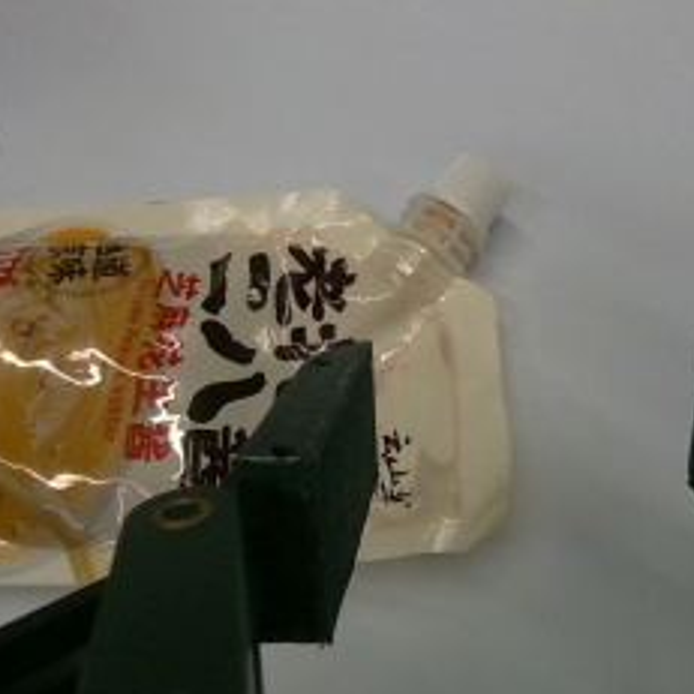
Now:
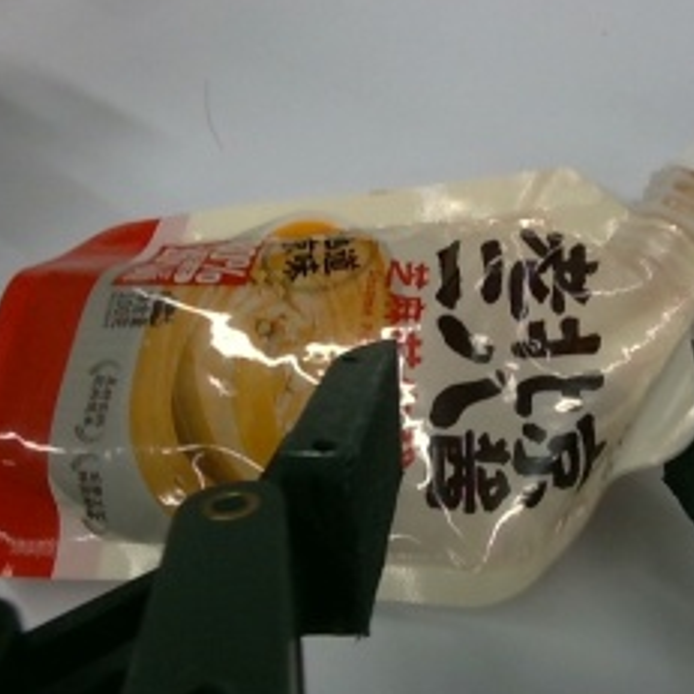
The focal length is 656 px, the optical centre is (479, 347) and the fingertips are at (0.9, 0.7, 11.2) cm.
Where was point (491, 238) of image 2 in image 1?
[259, 251]
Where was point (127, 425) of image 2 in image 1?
out of view
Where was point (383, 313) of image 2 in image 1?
[149, 319]
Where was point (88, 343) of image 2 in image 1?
out of view
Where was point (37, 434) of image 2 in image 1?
out of view
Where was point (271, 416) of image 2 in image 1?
[22, 412]
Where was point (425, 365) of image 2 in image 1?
[186, 365]
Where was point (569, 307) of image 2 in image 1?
[327, 315]
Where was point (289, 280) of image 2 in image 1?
[54, 283]
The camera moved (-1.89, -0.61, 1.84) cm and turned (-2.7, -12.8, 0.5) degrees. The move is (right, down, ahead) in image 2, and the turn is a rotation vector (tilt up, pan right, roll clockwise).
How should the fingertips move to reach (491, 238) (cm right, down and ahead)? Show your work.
Same point in image 1: (259, 251)
Lens distortion: small
With the camera's turn undone = (259, 251) rotated by (2.7, 12.8, -0.5) degrees = (411, 226)
Disparity in x = 411 - 491 = -80 px
Pixels from centre = 411 - 479 = -68 px
Depth = (focal length * move right - pixels from centre * move ahead) / disparity = (656 * (-1.89) - (-68) * 1.84) / (-80) = (-1239.84 - (-125.12)) / (-80) = -1114.72 / (-80) = 13.9 cm
Right of the camera = (x - centre x) * depth / focal length = (491 - 479) * 13.9 / 656 = 0.3 cm
Down from the camera = (y - centre y) * depth / focal length = (238 - 347) * 13.9 / 656 = -2.3 cm
Offset = (right, down, depth) - fingertips = (0.3, -2.3, 13.9) - (0.9, 0.7, 11.2) = (-0.6, -3.0, 2.7) cm
Would closing now pinch that exact spot? no
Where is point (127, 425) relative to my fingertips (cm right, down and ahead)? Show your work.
Same point in image 1: out of view, so can't triangulate
Estimated depth ≈ 12.3 cm
Right of the camera = (x - centre x) * depth / focal length = (127 - 479) * 12.3 / 656 = -6.6 cm
Down from the camera = (y - centre y) * depth / focal length = (425 - 347) * 12.3 / 656 = 1.5 cm
Offset = (right, down, depth) - fingertips = (-6.6, 1.5, 12.3) - (0.9, 0.7, 11.2) = (-7.5, 0.8, 1.1) cm
Would closing now pinch that exact spot? no
